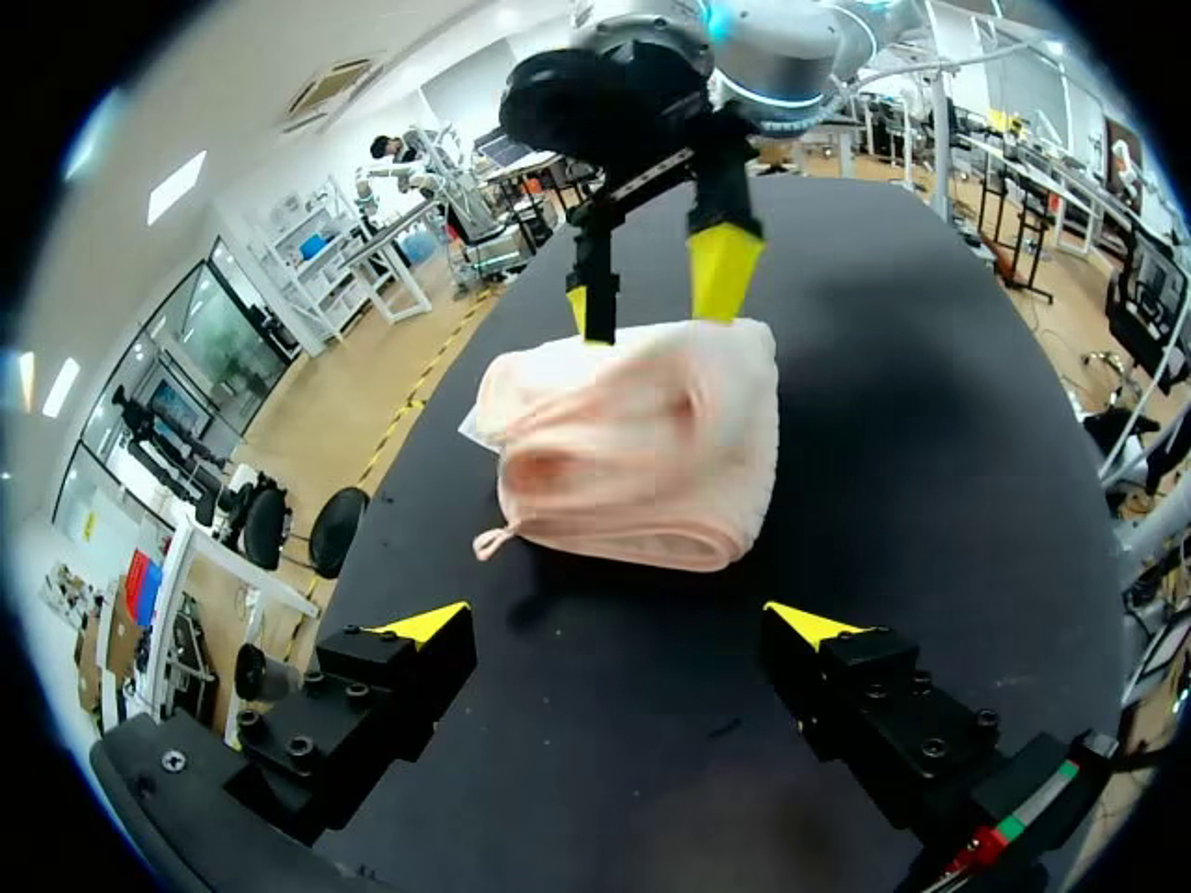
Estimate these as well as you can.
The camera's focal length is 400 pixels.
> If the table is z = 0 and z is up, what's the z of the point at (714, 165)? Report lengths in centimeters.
Measured up from the table, the point at (714, 165) is at 18 cm.
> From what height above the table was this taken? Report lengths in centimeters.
The lens's height over the table is 23 cm.
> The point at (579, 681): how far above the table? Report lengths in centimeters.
Relative to the table, the height of the point at (579, 681) is 0 cm.
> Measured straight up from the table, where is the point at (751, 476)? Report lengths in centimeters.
Measured up from the table, the point at (751, 476) is at 4 cm.
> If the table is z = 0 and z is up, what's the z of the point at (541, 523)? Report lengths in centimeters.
Relative to the table, the height of the point at (541, 523) is 4 cm.
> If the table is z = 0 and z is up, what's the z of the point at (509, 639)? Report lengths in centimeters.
Measured up from the table, the point at (509, 639) is at 0 cm.
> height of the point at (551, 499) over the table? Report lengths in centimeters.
The point at (551, 499) is 5 cm above the table.
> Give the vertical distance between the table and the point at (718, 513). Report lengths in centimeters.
Measured up from the table, the point at (718, 513) is at 4 cm.
